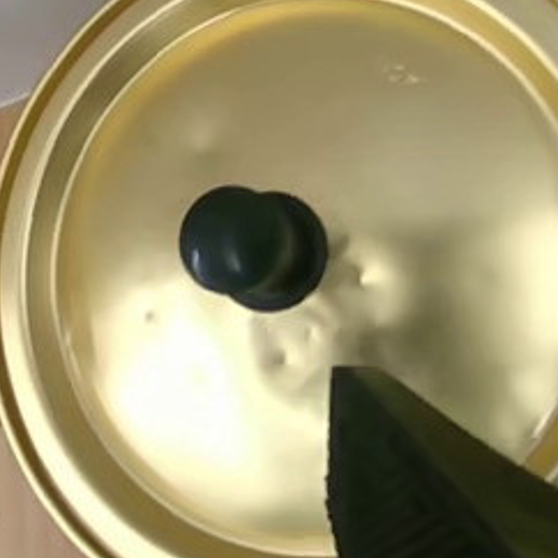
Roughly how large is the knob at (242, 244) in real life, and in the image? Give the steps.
True size ≈ 3.3 cm
Edge pixels: (179, 229), (325, 265)
Size in the image = √((325 - 179)² + (265 - 229)²) = 150 px
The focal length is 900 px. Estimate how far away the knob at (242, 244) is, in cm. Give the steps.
Depth = focal length × true size / size in the image = 900 × 3.3 / 150 = 19.8 cm
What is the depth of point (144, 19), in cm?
23.9
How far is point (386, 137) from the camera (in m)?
0.208
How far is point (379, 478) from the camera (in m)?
0.098
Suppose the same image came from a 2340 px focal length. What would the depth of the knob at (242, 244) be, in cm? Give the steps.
Depth = focal length × true size / size in the image = 2340 × 3.3 / 150 = 51.5 cm
